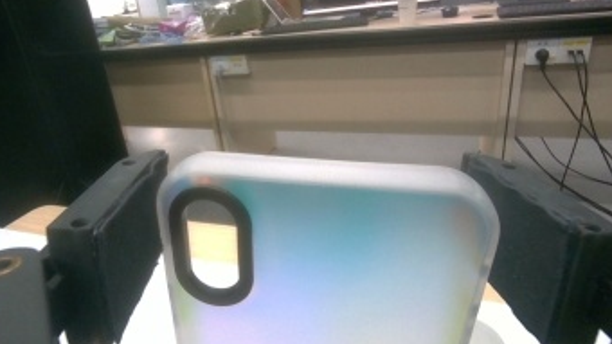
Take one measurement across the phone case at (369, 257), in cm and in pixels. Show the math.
Physical size: about 7.0 cm
Opposite edges: (164, 257), (492, 257)
Apparent size = 492 - 164 = 328 px
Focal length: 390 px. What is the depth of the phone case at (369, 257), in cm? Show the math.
Distance = focal length * physical size / apparent size = 390 * 7.0 / 328 = 8.3 cm
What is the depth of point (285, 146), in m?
2.318
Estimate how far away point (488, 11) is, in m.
1.444
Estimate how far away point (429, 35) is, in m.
1.345
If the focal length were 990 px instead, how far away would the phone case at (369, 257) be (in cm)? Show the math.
Distance = focal length * physical size / apparent size = 990 * 7.0 / 328 = 21.1 cm
